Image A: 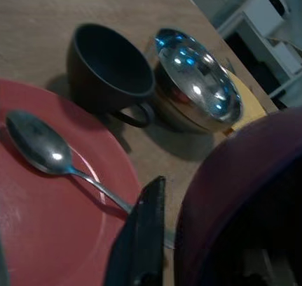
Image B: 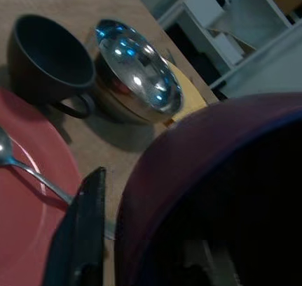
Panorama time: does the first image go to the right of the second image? No
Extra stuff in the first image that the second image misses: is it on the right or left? Left
